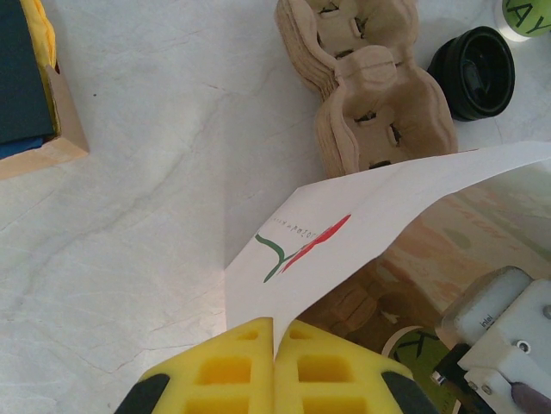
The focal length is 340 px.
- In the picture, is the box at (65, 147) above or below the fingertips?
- In the picture, the box at (65, 147) is above the fingertips.
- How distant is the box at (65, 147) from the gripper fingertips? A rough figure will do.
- It's 10 in.
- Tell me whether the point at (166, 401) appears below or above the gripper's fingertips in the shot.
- In the shot, the point at (166, 401) is below the gripper's fingertips.
